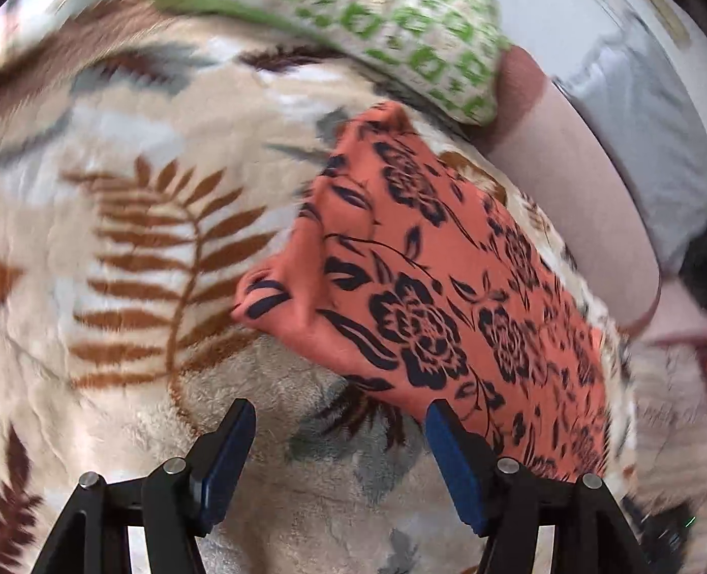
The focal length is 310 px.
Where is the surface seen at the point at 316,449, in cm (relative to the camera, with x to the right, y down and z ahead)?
(-1.8, 8.3, 14.3)

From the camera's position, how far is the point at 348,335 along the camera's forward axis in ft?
0.476

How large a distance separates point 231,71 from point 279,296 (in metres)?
0.258

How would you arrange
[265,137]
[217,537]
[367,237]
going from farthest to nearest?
[265,137]
[367,237]
[217,537]

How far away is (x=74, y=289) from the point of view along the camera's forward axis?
107mm

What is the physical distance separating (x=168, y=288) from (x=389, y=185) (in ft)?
0.514

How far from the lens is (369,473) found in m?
0.152

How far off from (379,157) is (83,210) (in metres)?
0.203

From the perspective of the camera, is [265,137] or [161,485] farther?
[265,137]

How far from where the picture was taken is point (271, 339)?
0.504ft

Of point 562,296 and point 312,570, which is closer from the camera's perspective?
point 312,570

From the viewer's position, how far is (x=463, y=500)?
0.217ft

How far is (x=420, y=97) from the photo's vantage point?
368mm

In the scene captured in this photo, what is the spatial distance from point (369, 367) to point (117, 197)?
17.1 centimetres

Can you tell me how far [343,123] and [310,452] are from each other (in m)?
0.276

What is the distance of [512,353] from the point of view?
0.236m

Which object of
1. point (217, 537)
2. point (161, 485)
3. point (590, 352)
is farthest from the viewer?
point (590, 352)

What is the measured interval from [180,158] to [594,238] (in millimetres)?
716

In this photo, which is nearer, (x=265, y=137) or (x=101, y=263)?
(x=101, y=263)

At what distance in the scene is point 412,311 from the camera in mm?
184

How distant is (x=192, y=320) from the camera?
13.0cm

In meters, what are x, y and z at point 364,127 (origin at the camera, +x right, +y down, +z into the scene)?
(0.010, -0.131, 0.230)

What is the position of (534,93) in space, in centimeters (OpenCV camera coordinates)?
(32.7, -36.1, 41.4)
